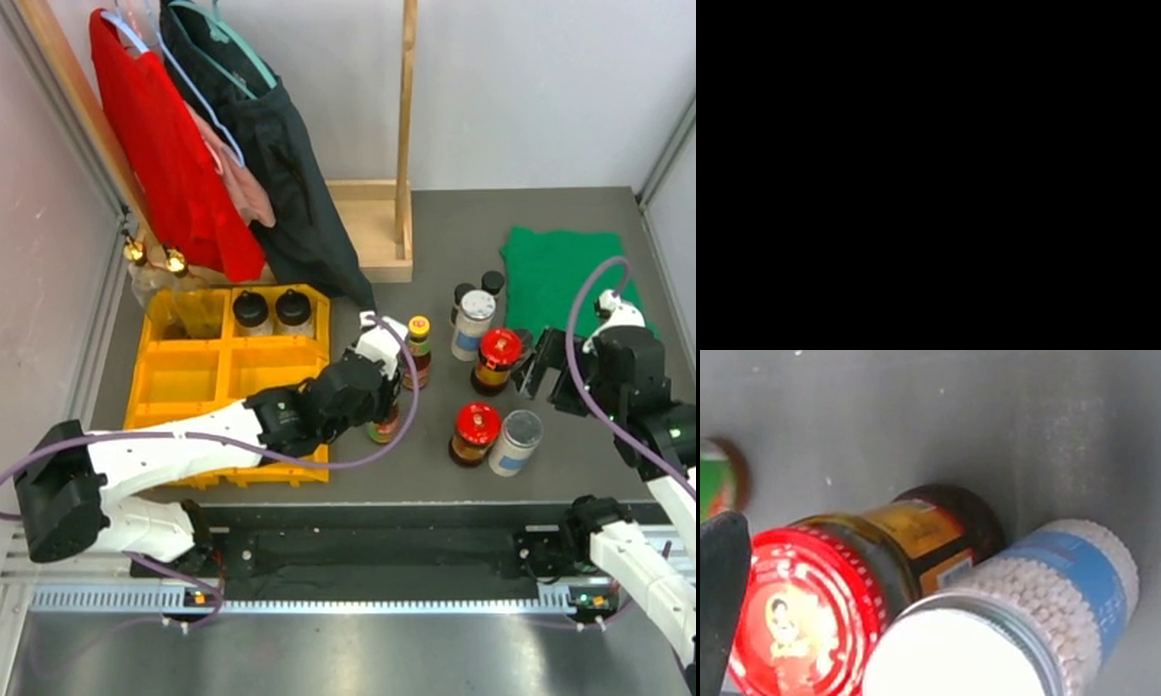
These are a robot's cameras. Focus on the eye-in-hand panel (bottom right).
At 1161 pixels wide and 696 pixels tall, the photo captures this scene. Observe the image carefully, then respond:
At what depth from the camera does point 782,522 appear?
0.398 m

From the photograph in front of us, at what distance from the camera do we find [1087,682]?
22.4 centimetres

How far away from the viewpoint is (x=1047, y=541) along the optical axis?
27.2 cm

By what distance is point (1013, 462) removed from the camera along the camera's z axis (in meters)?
0.334

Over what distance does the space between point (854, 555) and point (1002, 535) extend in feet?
0.401

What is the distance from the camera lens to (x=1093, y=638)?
9.06 inches

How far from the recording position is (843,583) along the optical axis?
0.223m

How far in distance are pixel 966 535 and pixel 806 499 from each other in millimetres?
120

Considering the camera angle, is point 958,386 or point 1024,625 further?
point 958,386

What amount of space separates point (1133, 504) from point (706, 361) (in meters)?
0.256

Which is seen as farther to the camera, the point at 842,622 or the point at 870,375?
the point at 870,375

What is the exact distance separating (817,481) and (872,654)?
0.193 metres

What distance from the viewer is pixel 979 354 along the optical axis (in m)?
0.331

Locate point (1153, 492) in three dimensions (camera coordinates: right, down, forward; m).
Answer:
(0.101, -0.014, 0.308)

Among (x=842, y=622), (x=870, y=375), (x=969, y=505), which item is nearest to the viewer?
(x=842, y=622)

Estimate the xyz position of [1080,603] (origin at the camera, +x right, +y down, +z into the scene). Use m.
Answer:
(0.050, 0.026, 0.232)

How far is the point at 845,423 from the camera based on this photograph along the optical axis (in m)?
0.370

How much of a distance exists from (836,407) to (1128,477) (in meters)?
0.158

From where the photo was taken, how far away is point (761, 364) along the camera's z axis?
0.387 metres

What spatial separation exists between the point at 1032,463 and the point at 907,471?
68mm

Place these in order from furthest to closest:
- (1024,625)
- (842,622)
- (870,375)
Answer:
(870,375) → (842,622) → (1024,625)

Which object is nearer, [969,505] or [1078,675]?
[1078,675]

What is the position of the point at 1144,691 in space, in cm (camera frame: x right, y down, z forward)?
(9.9, 7.7, 32.6)
